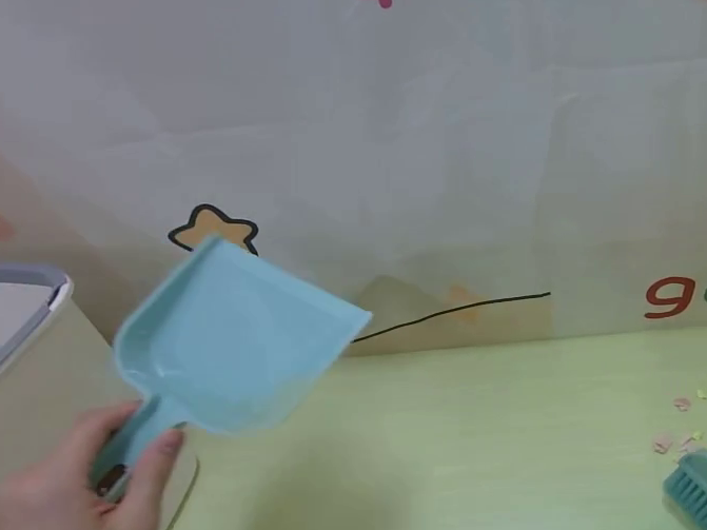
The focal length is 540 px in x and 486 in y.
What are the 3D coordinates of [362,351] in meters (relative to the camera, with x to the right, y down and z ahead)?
(0.012, 0.118, 0.670)

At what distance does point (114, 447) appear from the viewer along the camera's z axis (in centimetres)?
36.1

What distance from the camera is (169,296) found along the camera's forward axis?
42.1cm

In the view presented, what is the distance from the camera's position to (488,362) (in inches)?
24.88

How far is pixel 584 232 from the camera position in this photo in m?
0.537

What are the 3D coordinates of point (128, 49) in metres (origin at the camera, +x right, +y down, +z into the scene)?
(-0.180, -0.196, 0.514)

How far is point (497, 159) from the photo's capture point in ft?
1.637

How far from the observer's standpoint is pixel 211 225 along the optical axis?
0.577m

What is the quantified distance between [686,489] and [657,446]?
0.095 m

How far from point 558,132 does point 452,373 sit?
329 mm

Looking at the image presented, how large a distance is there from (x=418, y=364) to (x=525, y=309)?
5.98 inches

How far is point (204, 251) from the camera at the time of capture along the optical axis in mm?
433

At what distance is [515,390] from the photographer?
59.7 cm

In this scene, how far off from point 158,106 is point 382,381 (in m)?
0.383

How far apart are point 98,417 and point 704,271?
1.903 ft

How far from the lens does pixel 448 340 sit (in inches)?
25.60

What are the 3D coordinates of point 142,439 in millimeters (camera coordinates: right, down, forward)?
(-129, 122, 364)
